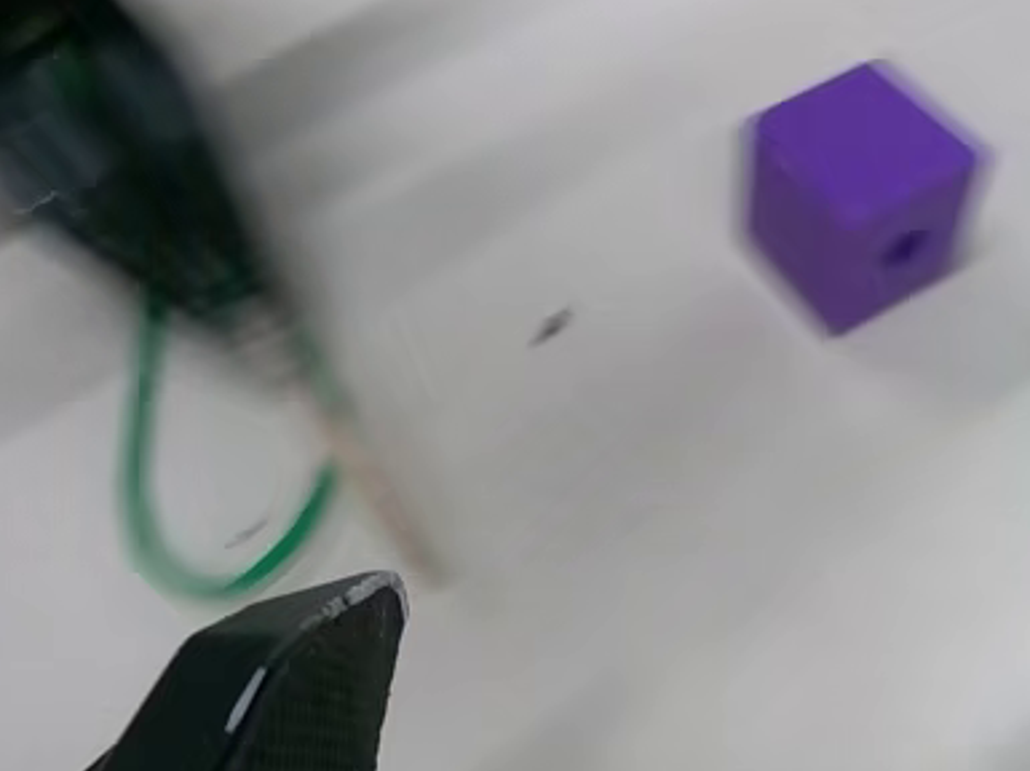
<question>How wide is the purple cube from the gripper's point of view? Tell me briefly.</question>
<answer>Around 3.5 centimeters, I'd say.</answer>
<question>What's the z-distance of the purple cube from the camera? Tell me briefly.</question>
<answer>About 16.3 centimeters.</answer>
